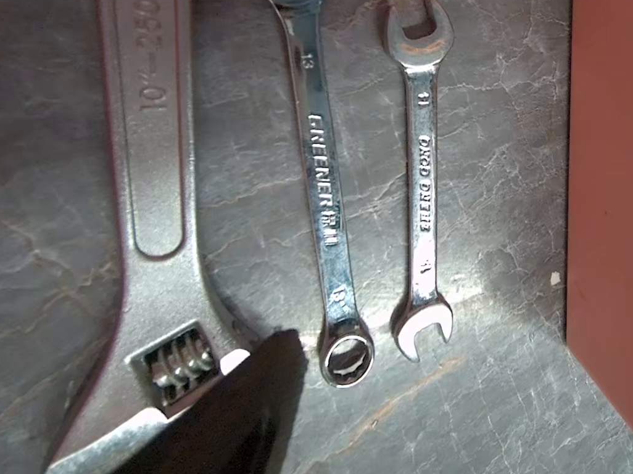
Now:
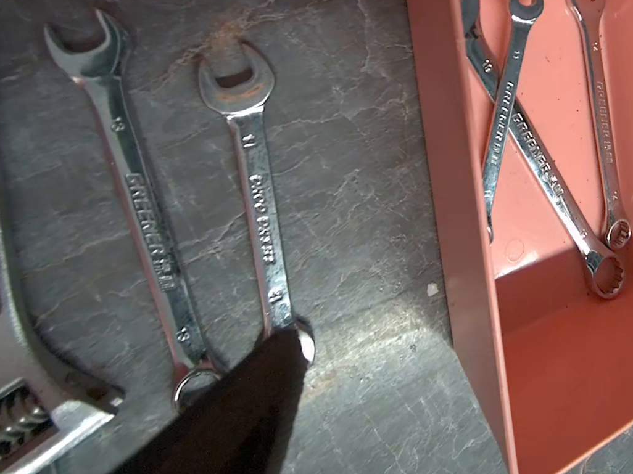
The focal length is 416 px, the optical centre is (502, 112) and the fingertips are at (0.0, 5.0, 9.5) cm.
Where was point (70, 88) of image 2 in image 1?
[265, 15]
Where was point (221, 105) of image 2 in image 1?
[404, 57]
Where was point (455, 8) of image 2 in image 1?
out of view
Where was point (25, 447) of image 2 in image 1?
[189, 394]
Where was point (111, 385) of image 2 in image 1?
[263, 339]
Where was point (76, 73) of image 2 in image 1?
[277, 0]
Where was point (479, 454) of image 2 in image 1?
[573, 453]
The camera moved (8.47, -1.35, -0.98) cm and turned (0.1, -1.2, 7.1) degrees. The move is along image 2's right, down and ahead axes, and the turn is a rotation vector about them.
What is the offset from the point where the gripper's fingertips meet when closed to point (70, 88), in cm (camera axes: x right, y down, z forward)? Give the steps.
Match in image 1: (265, 15)
Lens distortion: small
Without the rotation = (265, 15) rotated by (-0.1, 1.2, -7.1) degrees = (267, 46)
Disparity in x = 267 - 70 = 197 px
Pixels from centre = 267 - 502 = -235 px
Depth = (focal length * move right - pixels from centre * move ahead) / disparity = (416 * 8.47 - (-235) * (-0.98)) / 197 = (3523.52 - 230.3) / 197 = 3293.22 / 197 = 16.7 cm
Right of the camera = (x - centre x) * depth / focal length = (70 - 502) * 16.7 / 416 = -17.3 cm
Down from the camera = (y - centre y) * depth / focal length = (88 - 112) * 16.7 / 416 = -1.0 cm
Offset = (right, down, depth) - fingertips = (-17.3, -1.0, 16.7) - (0.0, 5.0, 9.5) = (-17.3, -6.0, 7.2) cm
Would the fingertips close on that exact spot? no
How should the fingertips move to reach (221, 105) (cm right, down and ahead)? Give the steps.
Match in image 1: (404, 57)
Lens distortion: small
Without the rotation = (404, 57) rotated by (-0.1, 1.2, -7.1) degrees = (407, 70)
Disparity in x = 407 - 221 = 186 px
Pixels from centre = 407 - 502 = -95 px
Depth = (focal length * move right - pixels from centre * move ahead) / disparity = (416 * 8.47 - (-95) * (-0.98)) / 186 = (3523.52 - 93.1) / 186 = 3430.42 / 186 = 18.4 cm
Right of the camera = (x - centre x) * depth / focal length = (221 - 502) * 18.4 / 416 = -12.4 cm
Down from the camera = (y - centre y) * depth / focal length = (105 - 112) * 18.4 / 416 = -0.3 cm
Offset = (right, down, depth) - fingertips = (-12.4, -0.3, 18.4) - (0.0, 5.0, 9.5) = (-12.4, -5.3, 8.9) cm
Would the fingertips close on that exact spot? no
